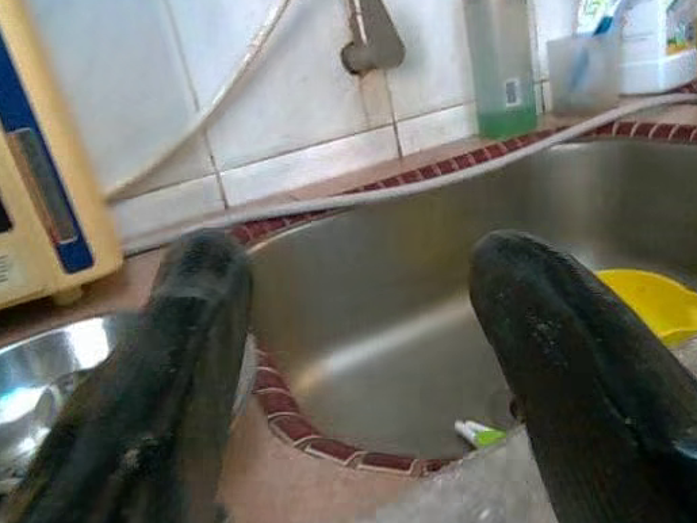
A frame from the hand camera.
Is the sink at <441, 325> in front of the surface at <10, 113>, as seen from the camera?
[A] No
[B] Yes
A
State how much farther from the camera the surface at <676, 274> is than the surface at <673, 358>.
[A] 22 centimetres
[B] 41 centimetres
B
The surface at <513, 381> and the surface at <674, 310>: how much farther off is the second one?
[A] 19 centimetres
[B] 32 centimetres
B
